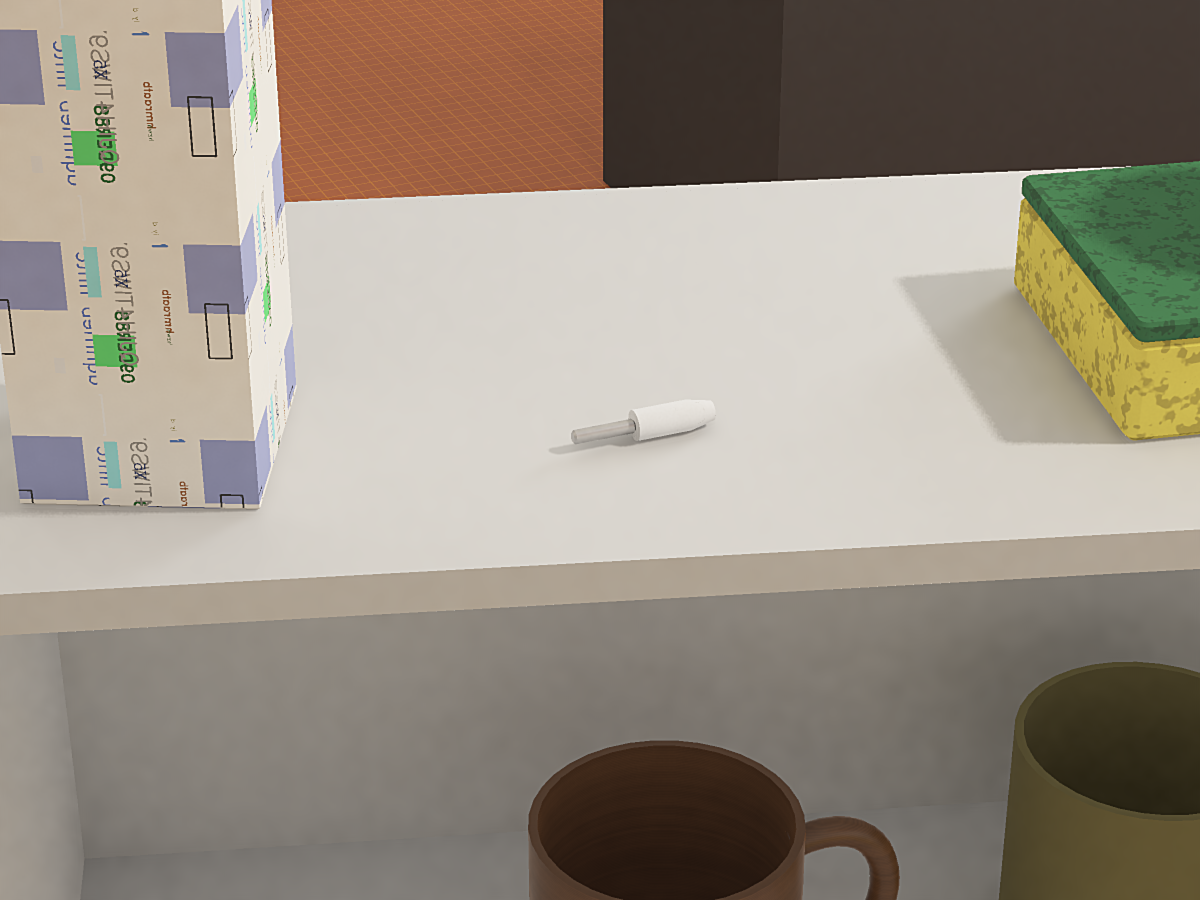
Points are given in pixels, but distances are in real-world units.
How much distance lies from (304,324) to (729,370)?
128 mm

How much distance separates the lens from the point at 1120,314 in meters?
0.731

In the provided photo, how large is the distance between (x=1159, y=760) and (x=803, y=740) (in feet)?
0.426

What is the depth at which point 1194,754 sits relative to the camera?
946 mm

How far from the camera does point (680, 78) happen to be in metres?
3.424

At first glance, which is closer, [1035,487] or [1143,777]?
[1035,487]

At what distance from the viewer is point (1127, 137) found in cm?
342.5

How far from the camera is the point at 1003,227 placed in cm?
85.7

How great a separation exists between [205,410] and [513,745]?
32.4 centimetres

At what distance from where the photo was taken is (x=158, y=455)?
0.699m

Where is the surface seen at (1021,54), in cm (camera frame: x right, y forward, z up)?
(51.4, 329.4, 48.2)

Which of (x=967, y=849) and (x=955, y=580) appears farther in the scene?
(x=967, y=849)

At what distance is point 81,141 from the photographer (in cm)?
65.6

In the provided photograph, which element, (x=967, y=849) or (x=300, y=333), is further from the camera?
(x=967, y=849)

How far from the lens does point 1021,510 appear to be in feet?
2.318

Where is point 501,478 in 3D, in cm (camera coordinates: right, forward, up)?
(-2.6, 72.1, -0.8)

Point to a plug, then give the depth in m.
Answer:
(652, 421), 0.734 m

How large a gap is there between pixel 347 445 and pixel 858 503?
0.460 ft
